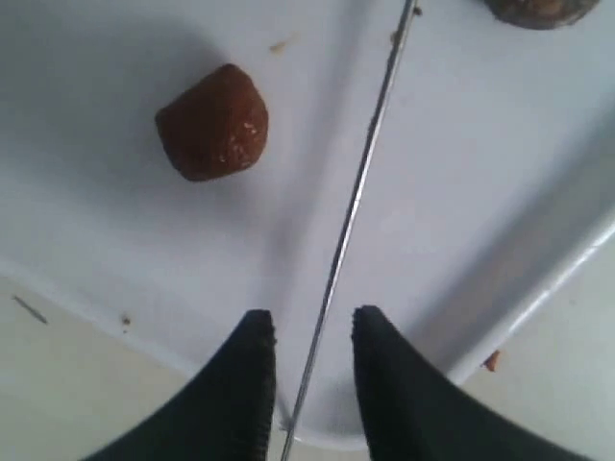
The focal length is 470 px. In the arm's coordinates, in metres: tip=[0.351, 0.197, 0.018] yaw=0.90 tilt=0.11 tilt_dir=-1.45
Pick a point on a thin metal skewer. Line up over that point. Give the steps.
Thin metal skewer: at (406, 16)
Spot straight below the gripper: (316, 289)
Offset right in the picture ≈ 0.019 m
Offset up in the picture ≈ 0.076 m
Picture right, in the arm's axes = (cos(yaw), sin(yaw)) = (cos(0.90), sin(0.90)) = (0.622, 0.783)
Picture up, in the arm's axes = (-sin(yaw), cos(yaw)) = (-0.783, 0.622)
Move = offset right * picture right + offset up * picture up = 0.019 * (0.622, 0.783) + 0.076 * (-0.783, 0.622) = (-0.048, 0.062) m
Target = tip + move = (0.351, 0.197) + (-0.048, 0.062) = (0.303, 0.259) m
Length of the move = sqrt((-0.048)^2 + 0.062^2) = 0.078 m
Lined up to begin with (within 0.02 m)? 0.078 >= 0.02, so no
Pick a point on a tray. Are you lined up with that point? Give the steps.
Tray: at (490, 192)
Spot straight below the gripper: (316, 289)
Offset right in the picture ≈ 0.046 m
Offset up in the picture ≈ 0.034 m
Picture right, in the arm's axes = (cos(yaw), sin(yaw)) = (cos(0.90), sin(0.90)) = (0.622, 0.783)
Picture up, in the arm's axes = (-sin(yaw), cos(yaw)) = (-0.783, 0.622)
Move = offset right * picture right + offset up * picture up = 0.046 * (0.622, 0.783) + 0.034 * (-0.783, 0.622) = (0.002, 0.057) m
Target = tip + move = (0.351, 0.197) + (0.002, 0.057) = (0.353, 0.254) m
Length of the move = sqrt(0.002^2 + 0.057^2) = 0.057 m
Lined up (within 0.02 m)? 0.057 >= 0.02, so no
